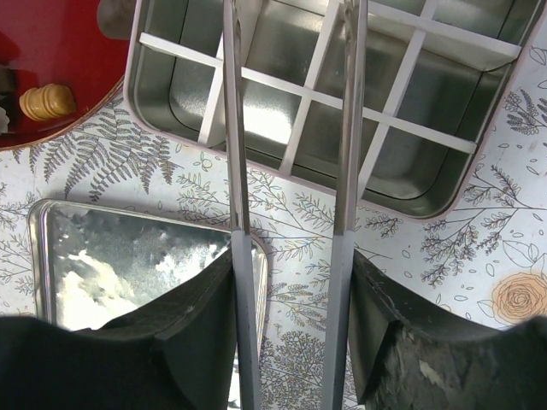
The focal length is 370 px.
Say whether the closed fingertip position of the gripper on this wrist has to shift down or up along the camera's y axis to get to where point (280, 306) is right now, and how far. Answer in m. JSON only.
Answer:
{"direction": "down", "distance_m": 0.055}

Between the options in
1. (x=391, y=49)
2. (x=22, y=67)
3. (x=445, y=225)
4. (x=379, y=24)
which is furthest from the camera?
(x=22, y=67)

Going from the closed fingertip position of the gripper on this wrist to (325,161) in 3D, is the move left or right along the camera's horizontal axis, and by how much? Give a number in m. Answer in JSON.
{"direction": "right", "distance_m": 0.026}

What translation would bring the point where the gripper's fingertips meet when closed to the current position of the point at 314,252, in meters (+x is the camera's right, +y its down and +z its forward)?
(0.021, 0.013, 0.110)

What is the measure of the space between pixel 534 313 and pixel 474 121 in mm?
146

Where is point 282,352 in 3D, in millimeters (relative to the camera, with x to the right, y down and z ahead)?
(7, 114, 283)

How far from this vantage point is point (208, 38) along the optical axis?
0.234 metres

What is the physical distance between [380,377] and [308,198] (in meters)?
0.177

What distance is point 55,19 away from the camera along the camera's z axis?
249mm

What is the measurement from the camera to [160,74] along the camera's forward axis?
225 mm

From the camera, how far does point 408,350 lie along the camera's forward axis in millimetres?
58

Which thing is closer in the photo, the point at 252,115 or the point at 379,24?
the point at 379,24

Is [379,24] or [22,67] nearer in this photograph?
[379,24]

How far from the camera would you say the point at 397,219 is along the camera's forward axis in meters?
0.242

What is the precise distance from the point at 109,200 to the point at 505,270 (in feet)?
0.927

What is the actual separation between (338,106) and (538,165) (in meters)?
0.137

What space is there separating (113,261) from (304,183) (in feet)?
0.580

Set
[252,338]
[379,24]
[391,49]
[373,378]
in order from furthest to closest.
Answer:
[391,49] → [379,24] → [252,338] → [373,378]

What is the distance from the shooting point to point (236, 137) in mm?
123

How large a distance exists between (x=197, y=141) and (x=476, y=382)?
0.591 ft

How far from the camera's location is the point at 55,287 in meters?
0.306

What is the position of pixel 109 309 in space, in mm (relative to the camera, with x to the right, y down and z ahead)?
(-130, 84, 300)

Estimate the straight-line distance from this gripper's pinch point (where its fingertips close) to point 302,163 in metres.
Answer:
0.105

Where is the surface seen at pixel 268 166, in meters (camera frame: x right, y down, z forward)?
(-0.002, -0.021, 0.198)

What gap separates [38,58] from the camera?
0.845ft

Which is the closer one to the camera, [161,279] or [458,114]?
[458,114]

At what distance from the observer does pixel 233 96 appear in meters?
0.123
